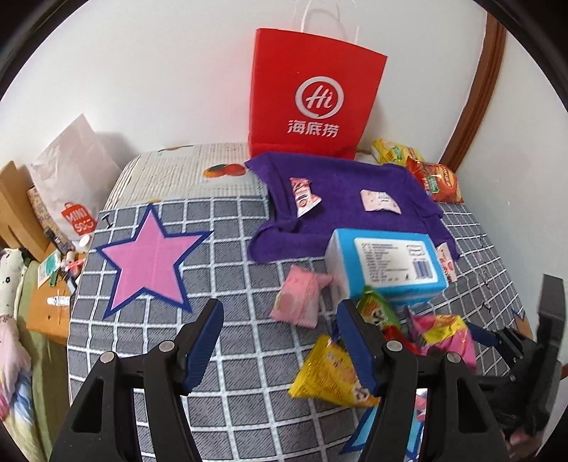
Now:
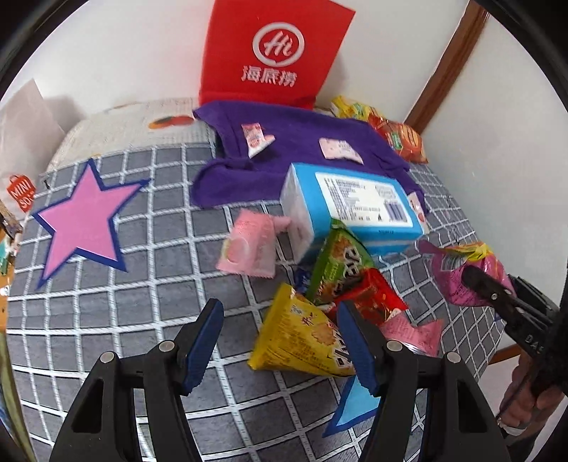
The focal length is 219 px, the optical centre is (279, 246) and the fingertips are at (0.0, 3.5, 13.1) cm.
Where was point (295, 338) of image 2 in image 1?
[327, 377]
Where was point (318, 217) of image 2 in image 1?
[354, 281]
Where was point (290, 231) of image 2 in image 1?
[332, 287]
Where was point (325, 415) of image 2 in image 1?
[344, 436]
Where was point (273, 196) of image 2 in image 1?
[319, 254]
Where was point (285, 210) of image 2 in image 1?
[328, 268]
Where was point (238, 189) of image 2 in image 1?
[289, 247]
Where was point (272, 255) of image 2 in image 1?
[315, 308]
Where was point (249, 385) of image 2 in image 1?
[287, 408]
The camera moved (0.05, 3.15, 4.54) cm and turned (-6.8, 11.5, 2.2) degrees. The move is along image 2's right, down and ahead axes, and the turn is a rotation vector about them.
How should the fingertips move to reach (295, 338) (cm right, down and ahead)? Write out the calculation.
Match in image 1: (327, 377)
Lens distortion: too large to triangulate
Estimated depth ≈ 13.8 cm
Right of the camera ≈ 1.1 cm
Down from the camera ≈ 6.2 cm
From the fingertips = (right, down, depth) − fingertips = (1.1, 6.2, 13.8) − (0.0, 3.5, 13.1) = (1.1, 2.7, 0.7) cm
Is that point where the fingertips would close? no
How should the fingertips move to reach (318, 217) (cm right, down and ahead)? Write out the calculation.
Match in image 1: (354, 281)
Lens distortion: small
Without the rotation = (354, 281) rotated by (6.8, -11.5, -2.2) degrees = (308, 252)
Parallax in y = 252 − 217 = 35 px
Pixels from centre = 252 − 246 = 6 px
Depth = (focal length × move down − pixels from centre × move ahead) ÷ parallax = (219 × 3.15 − 6 × 4.54) ÷ 35 = (689.85 − 27.24) ÷ 35 = 662.61 ÷ 35 = 18.9 cm
Right of the camera = (x − centre x) × depth ÷ focal length = (318 − 279) × 18.9 ÷ 219 = 3.4 cm
Down from the camera = (y − centre y) × depth ÷ focal length = (217 − 246) × 18.9 ÷ 219 = -2.5 cm
From the fingertips = (right, down, depth) − fingertips = (3.4, -2.5, 18.9) − (0.0, 3.5, 13.1) = (3.4, -6.0, 5.8) cm
Is that point where the fingertips would close? no
